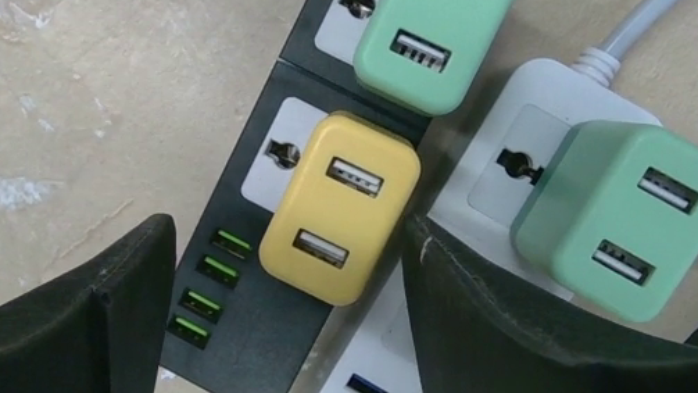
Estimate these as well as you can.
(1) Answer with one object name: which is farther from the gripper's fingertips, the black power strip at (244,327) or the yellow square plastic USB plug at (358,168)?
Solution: black power strip
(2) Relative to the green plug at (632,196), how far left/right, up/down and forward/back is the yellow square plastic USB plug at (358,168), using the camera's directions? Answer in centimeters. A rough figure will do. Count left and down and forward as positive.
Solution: [6, -1, 1]
